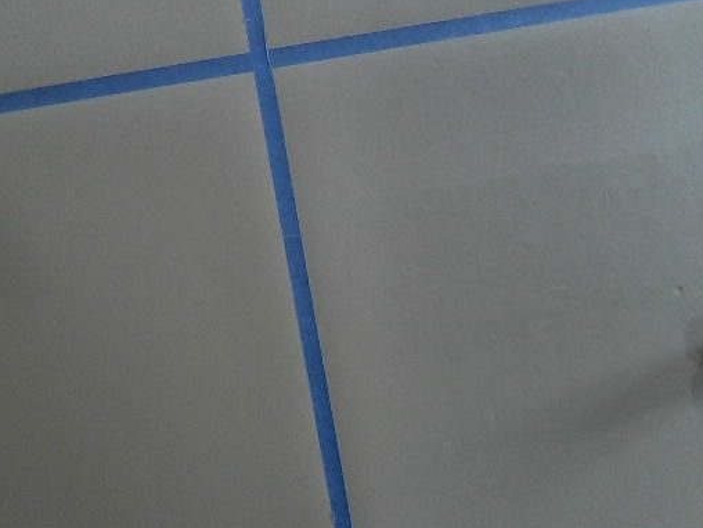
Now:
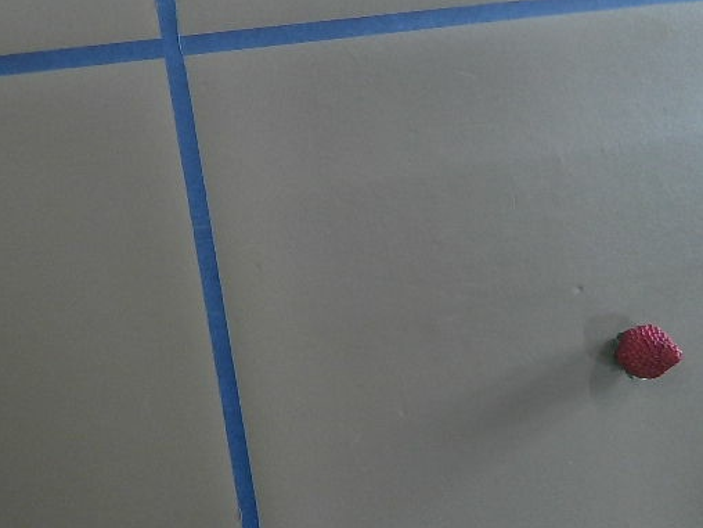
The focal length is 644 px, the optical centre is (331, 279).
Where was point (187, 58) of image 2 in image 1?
[275, 71]
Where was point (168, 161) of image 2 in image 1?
[258, 172]
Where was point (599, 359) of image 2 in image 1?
[702, 363]
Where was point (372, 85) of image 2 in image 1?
[459, 88]
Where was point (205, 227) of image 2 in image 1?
[295, 236]
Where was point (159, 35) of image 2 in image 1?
[248, 49]
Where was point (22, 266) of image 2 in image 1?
[124, 277]
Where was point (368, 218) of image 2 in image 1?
[457, 222]
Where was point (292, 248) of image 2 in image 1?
[380, 255]
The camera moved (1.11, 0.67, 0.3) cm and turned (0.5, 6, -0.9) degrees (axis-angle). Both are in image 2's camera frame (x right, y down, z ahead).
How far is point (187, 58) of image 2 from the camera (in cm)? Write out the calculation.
In image 1: (275, 71)
Lens distortion: small
Corrected for the turn = (275, 71) rotated by (-0.5, -6, 0.9) degrees = (210, 73)
Disparity in x = 210 - 187 = 23 px
Pixels from centre = 210 - 331 = -121 px
Depth = (focal length · move right - pixels from centre · move ahead) / disparity = (644 · 1.11 - (-121) · 0.3) / 23 = (714.84 - (-36.3)) / 23 = 751.14 / 23 = 32.7 cm
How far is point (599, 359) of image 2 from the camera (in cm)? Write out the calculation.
In image 1: (702, 363)
Lens distortion: small
Corrected for the turn = (702, 363) rotated by (-0.5, -6, 0.9) degrees = (616, 369)
Disparity in x = 616 - 599 = 17 px
Pixels from centre = 616 - 331 = 285 px
Depth = (focal length · move right - pixels from centre · move ahead) / disparity = (644 · 1.11 - 285 · 0.3) / 17 = (714.84 - 85.5) / 17 = 629.34 / 17 = 37.0 cm
